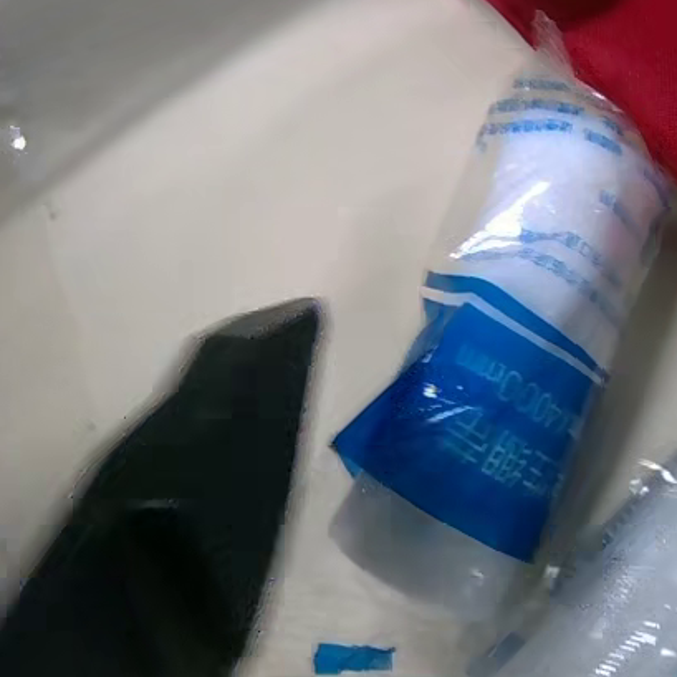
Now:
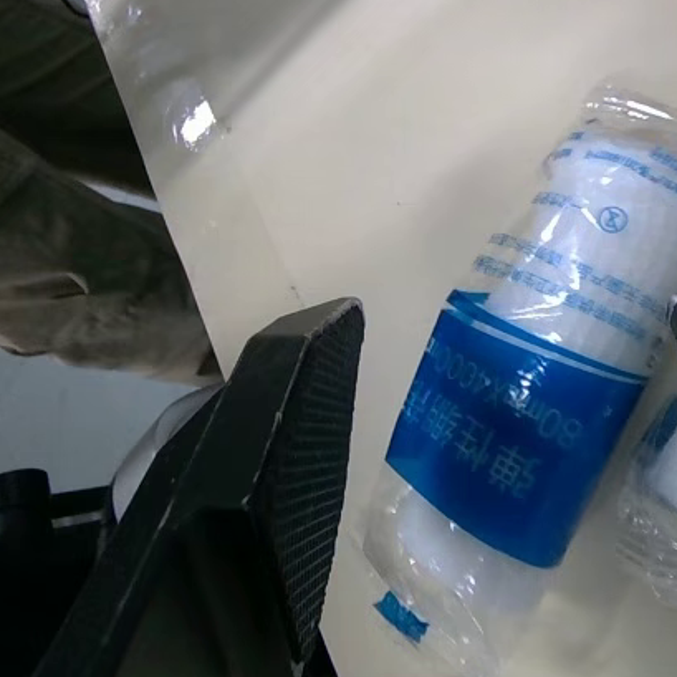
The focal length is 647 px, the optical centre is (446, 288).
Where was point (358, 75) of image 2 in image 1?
[199, 171]
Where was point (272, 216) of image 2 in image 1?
[76, 313]
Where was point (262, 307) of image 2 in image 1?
[43, 420]
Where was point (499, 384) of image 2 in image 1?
moved
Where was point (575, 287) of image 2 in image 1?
moved
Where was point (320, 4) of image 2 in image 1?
[174, 83]
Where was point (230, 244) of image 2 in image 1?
[23, 338]
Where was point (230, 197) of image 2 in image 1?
[34, 282]
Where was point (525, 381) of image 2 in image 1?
moved
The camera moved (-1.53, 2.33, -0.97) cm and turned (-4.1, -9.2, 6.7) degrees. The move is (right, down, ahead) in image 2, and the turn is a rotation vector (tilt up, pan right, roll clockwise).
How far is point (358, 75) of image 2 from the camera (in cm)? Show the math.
Match in image 1: (199, 171)
Lens distortion: small
Without the rotation = (199, 171) rotated by (4.1, 9.2, -6.7) degrees = (295, 152)
Parallax in y = 152 - 75 = 77 px
Pixels from centre = 152 - 288 = -136 px
Depth = (focal length * move down - pixels from centre * move ahead) / parallax = (647 * 2.33 - (-136) * (-0.97)) / 77 = (1507.51 - 131.92) / 77 = 1375.59 / 77 = 17.9 cm
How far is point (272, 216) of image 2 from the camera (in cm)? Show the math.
Match in image 1: (76, 313)
Lens distortion: small
Without the rotation = (76, 313) rotated by (4.1, 9.2, -6.7) degrees = (206, 301)
Parallax in y = 301 - 216 = 85 px
Pixels from centre = 301 - 288 = 13 px
Depth = (focal length * move down - pixels from centre * move ahead) / parallax = (647 * 2.33 - 13 * (-0.97)) / 85 = (1507.51 - (-12.61)) / 85 = 1520.12 / 85 = 17.9 cm
